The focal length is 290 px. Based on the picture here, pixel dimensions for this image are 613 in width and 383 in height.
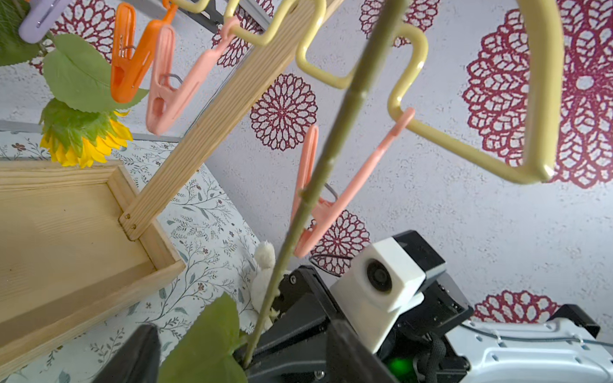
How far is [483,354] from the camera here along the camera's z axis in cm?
34.3

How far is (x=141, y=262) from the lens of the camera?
0.464 meters

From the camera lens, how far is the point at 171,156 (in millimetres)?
429

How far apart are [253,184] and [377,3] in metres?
0.557

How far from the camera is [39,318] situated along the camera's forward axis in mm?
303

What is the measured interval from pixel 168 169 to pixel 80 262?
0.180 meters

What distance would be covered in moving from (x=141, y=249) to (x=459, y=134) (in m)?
0.711

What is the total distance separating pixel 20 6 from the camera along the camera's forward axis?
0.547 feet

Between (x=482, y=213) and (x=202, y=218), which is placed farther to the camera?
(x=482, y=213)

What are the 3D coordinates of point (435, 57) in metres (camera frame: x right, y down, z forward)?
(0.285, -0.292, 0.722)

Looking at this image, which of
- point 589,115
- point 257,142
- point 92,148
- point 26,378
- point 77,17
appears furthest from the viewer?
point 257,142

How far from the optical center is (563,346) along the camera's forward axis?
38.4 centimetres

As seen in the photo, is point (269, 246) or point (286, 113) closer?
point (269, 246)

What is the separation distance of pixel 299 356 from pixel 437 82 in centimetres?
69.7

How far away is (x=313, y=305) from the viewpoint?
0.222m

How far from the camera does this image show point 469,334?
347 mm

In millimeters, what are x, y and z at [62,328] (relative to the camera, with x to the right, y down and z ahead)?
(-267, 143, 281)

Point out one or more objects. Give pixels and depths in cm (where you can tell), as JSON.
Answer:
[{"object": "hanger", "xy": [553, 51]}, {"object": "sunflower", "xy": [88, 141], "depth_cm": 24.0}, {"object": "end pink clip", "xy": [349, 189]}]
